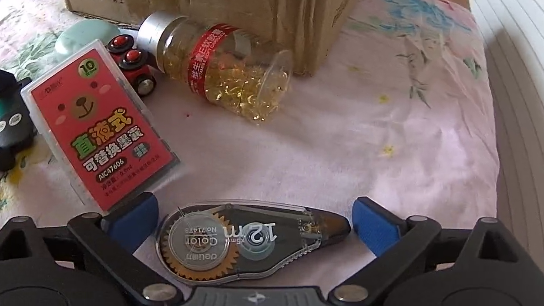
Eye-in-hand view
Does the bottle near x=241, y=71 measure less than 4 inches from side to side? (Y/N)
Y.

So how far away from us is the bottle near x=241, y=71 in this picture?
16.8 centimeters.

